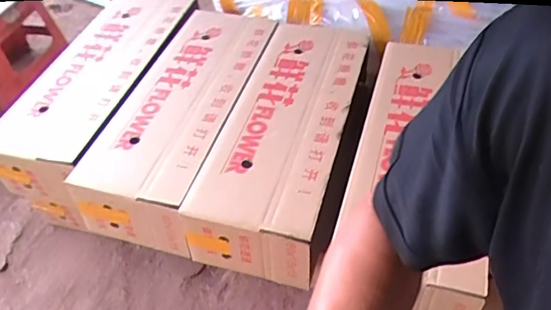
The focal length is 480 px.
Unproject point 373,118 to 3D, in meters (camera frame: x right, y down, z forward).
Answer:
(0.200, -0.075, 0.994)

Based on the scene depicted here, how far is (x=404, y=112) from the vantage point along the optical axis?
99.1 cm

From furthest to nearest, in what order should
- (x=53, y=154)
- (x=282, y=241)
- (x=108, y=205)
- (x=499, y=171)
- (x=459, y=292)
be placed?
(x=53, y=154), (x=108, y=205), (x=282, y=241), (x=459, y=292), (x=499, y=171)

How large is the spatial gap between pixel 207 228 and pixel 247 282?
28.8cm

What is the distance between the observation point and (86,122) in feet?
3.328

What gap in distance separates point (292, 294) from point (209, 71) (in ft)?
1.982

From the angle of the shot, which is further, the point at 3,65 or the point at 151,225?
the point at 3,65

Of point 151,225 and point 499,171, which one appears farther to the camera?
point 151,225

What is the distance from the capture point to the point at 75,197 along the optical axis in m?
0.883

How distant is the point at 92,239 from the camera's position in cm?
118.7

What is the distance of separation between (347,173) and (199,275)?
1.373ft

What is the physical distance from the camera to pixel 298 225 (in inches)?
30.26

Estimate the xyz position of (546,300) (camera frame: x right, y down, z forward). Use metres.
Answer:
(0.140, 0.075, 0.249)

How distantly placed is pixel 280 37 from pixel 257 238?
700mm

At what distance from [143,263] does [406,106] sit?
66.7 cm

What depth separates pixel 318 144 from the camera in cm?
89.9

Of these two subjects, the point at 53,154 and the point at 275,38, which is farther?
the point at 275,38

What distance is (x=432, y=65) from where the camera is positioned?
1.108 metres

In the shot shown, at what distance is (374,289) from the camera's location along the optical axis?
38.1 centimetres

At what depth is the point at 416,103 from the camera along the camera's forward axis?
1.009m

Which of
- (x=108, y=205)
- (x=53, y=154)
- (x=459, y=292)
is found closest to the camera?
(x=459, y=292)

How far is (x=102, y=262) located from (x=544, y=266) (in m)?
1.047

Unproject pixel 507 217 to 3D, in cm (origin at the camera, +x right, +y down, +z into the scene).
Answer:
(13.7, 3.7, 28.6)
